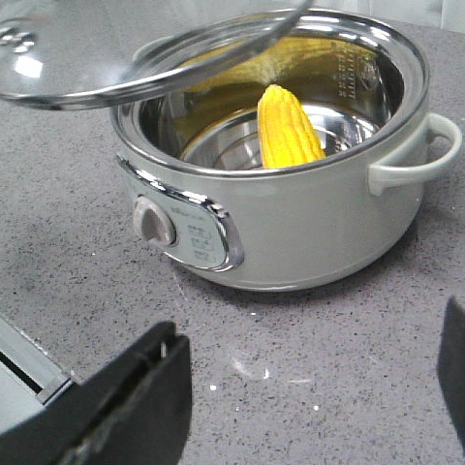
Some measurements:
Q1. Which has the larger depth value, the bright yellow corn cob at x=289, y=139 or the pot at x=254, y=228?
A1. bright yellow corn cob

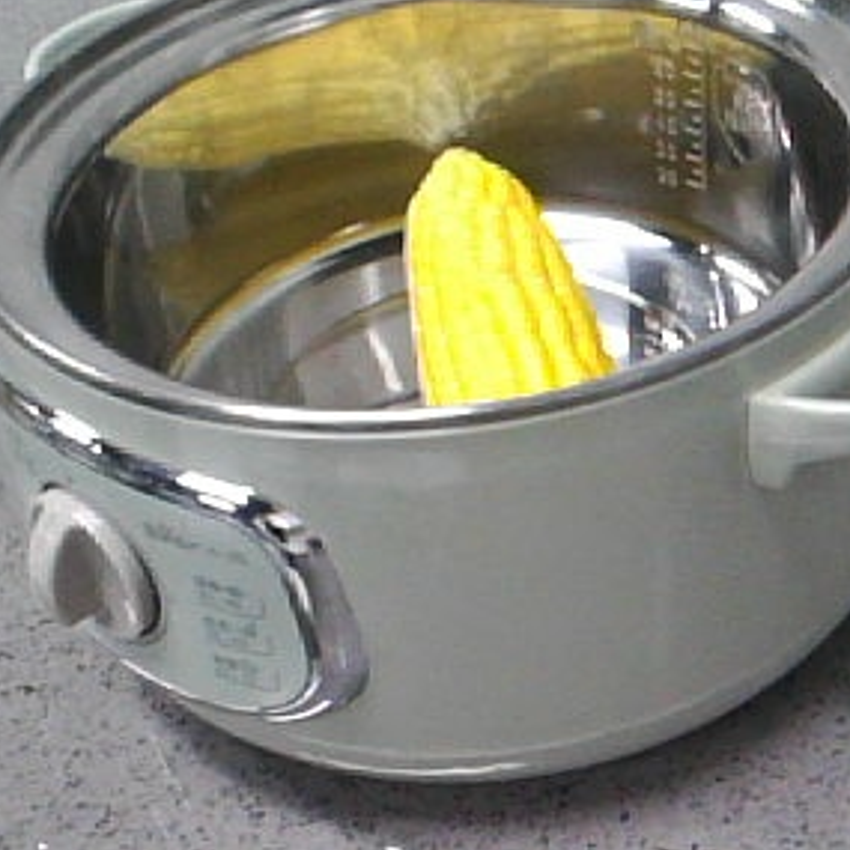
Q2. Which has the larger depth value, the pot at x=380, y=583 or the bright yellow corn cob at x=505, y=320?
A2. bright yellow corn cob

